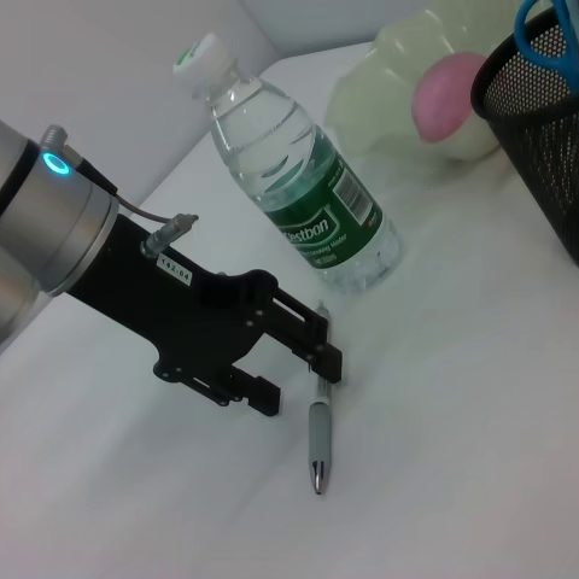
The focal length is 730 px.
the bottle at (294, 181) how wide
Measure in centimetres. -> 5.9 cm.
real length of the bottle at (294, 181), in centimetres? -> 17.9 cm.
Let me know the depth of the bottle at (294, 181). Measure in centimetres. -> 42.0 cm.
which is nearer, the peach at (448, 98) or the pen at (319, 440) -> The pen.
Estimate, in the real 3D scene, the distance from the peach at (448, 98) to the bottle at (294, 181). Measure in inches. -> 4.7 in.
